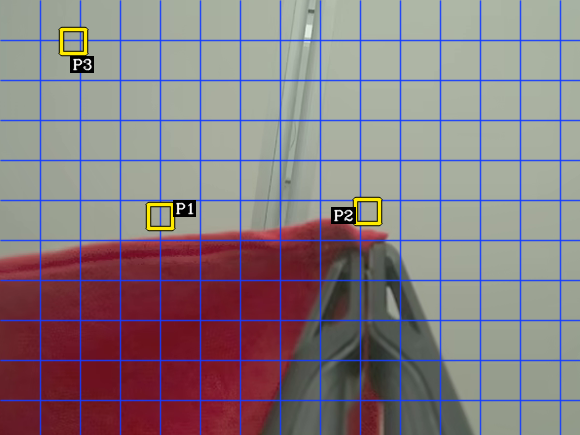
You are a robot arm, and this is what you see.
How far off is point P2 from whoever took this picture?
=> 64.6 cm
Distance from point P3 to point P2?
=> 50.4 cm
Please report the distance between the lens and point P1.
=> 70.4 cm
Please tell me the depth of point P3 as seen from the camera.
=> 75.7 cm
